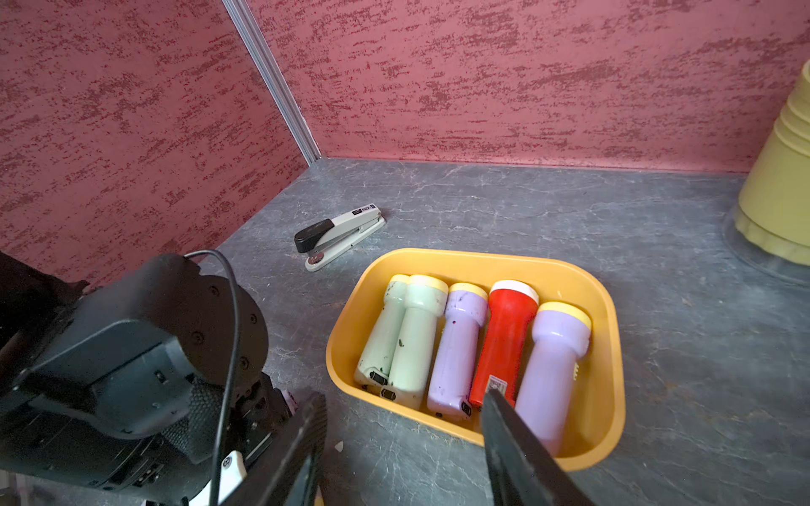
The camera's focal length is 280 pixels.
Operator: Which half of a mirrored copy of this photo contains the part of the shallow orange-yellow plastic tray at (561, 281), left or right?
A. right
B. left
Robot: B
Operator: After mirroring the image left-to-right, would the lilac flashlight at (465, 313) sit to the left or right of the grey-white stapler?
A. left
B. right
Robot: A
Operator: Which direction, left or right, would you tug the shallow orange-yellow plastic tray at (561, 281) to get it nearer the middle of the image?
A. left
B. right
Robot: A
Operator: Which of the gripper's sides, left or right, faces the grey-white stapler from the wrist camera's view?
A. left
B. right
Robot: A
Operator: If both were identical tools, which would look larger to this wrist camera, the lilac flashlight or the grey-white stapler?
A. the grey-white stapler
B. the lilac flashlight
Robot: B
